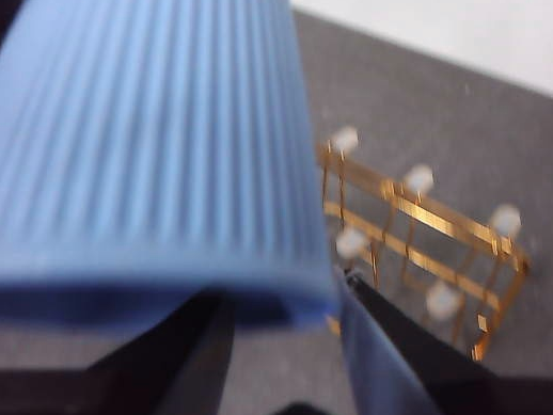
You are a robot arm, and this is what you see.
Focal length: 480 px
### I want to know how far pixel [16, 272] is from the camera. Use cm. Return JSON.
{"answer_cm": 8.6}

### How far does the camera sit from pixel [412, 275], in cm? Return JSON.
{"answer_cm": 52.2}

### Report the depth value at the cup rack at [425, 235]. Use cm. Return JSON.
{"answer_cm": 55.4}

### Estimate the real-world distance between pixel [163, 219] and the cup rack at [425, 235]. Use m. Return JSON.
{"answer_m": 0.503}

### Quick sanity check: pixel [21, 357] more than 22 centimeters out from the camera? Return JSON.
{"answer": true}

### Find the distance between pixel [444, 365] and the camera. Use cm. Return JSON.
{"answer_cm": 8.5}

